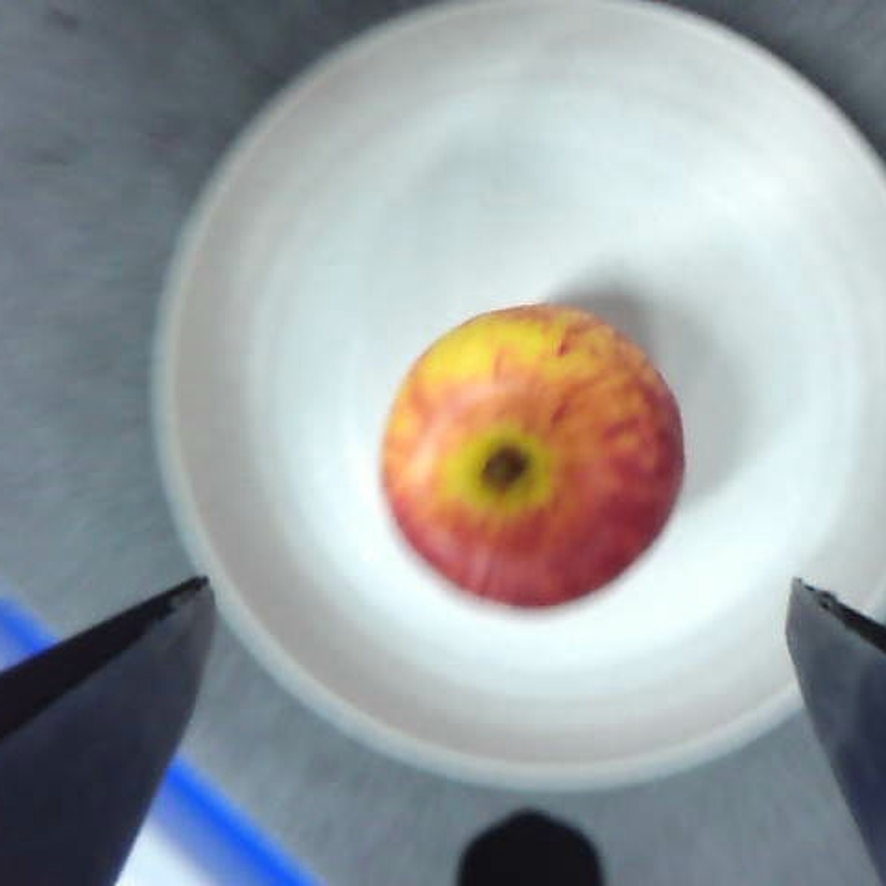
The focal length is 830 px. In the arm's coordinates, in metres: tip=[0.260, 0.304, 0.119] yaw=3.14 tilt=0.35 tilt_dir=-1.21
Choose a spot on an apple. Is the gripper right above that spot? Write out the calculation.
Apple: at (534, 453)
Where the gripper would land: (543, 553)
Offset right in the picture ≈ -0.002 m
Offset up in the picture ≈ 0.021 m
Picture right, in the arm's axes = (cos(yaw), sin(yaw)) = (cos(3.14), sin(3.14)) = (-1.000, 0.002)
Picture up, in the arm's axes = (-sin(yaw), cos(yaw)) = (-0.002, -1.000)
Move = offset right · picture right + offset up · picture up = -0.002 · (-1.000, 0.002) + 0.021 · (-0.002, -1.000) = (0.002, -0.021) m
Target = tip + move = (0.260, 0.304) + (0.002, -0.021) = (0.262, 0.283) m
Length of the move = √(0.002² + (-0.021)²) = 0.021 m
Lined up (within 0.02 m)? 0.021 ≥ 0.02, so no
